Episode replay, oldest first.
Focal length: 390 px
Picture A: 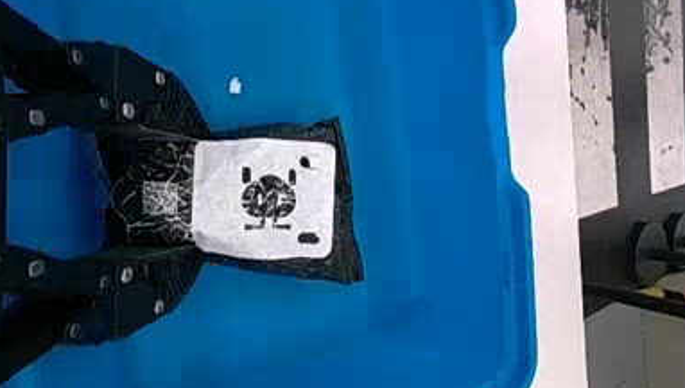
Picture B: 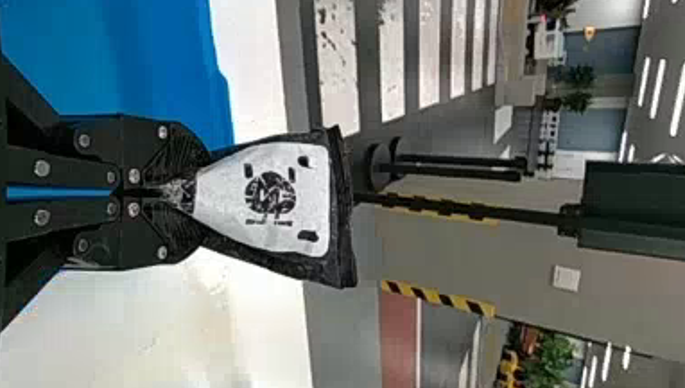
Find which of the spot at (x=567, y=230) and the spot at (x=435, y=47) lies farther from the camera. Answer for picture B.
the spot at (x=435, y=47)
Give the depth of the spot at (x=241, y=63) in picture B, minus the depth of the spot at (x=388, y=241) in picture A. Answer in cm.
21.1 centimetres
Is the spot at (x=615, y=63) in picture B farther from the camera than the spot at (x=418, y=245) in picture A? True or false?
true
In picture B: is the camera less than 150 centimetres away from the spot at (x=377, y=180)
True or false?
false
